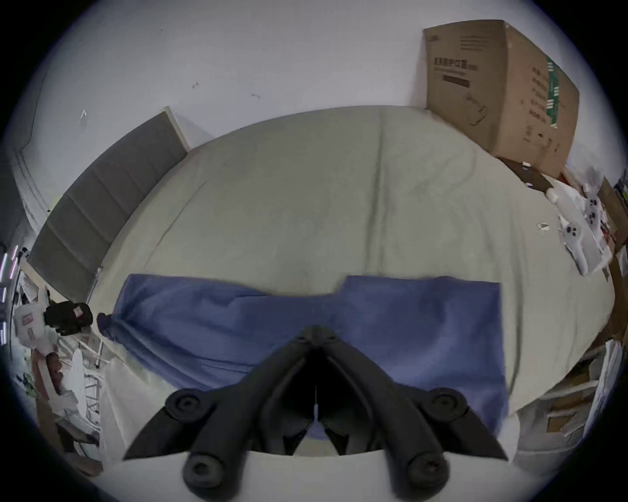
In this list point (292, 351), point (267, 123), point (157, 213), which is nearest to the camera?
point (292, 351)

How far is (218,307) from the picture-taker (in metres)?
0.213

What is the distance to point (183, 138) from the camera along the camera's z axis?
0.886 meters

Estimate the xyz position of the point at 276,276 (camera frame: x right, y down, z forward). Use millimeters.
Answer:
(-49, 33, 238)

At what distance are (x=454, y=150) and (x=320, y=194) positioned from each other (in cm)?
41.9

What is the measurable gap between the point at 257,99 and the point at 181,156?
1.966ft

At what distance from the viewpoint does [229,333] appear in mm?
189

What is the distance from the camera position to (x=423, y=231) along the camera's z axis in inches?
9.27

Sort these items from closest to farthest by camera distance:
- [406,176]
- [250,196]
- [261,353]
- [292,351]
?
[292,351] → [261,353] → [406,176] → [250,196]

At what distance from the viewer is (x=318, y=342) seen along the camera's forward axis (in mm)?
81

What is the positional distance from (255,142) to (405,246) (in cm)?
65.0

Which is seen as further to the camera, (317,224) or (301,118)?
(301,118)

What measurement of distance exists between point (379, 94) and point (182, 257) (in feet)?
3.599

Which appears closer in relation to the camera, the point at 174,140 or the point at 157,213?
the point at 157,213

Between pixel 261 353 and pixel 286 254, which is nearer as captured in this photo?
pixel 261 353

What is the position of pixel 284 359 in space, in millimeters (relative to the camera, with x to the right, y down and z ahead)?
(-13, 46, 70)

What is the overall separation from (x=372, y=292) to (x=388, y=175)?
0.822 ft

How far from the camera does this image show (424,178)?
0.306 meters

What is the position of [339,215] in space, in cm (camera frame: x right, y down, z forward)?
(4.0, -5.6, 28.3)

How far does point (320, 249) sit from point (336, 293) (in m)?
0.070

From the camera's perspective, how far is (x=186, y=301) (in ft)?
0.753

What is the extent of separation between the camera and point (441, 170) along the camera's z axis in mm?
316

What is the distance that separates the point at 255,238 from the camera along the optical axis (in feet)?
0.947
